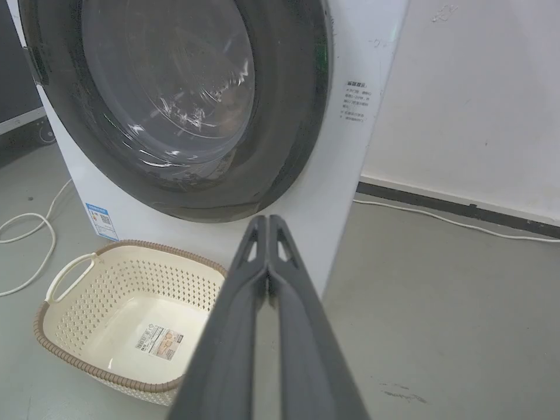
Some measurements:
Q: Can you estimate how far pixel (69, 80) is from pixel (524, 170) (centimetres)? Roughly is fine.
A: ~112 cm
Q: How far away does the machine at pixel (349, 145) sit from the point where this was shot (centimetres)? Roughly is fine.
A: About 38 cm.
Q: What's the camera's distance to pixel (301, 53) (centimetres)? Roughly is fine.
A: 29 cm.
Q: distance camera pixel (409, 219)
In centimetres, please. Roughly is fine.
A: Close to 94 cm.
Q: Depth difference? pixel (423, 236) vs. pixel (121, 67). In centimetres, please. Roughly is fine.
A: Something like 43 cm.
Q: Quick one: pixel (69, 80) nearer the lens than pixel (123, 269)? Return a boolean.
A: true
Q: I'd like the distance from the camera to pixel (524, 170). In centimetres, please. Roughly is fine.
A: Roughly 83 cm.
Q: What distance is there between pixel (301, 53) and the machine at pixel (349, 145) (centimetres)? Roughly is fine.
A: It's about 14 cm.
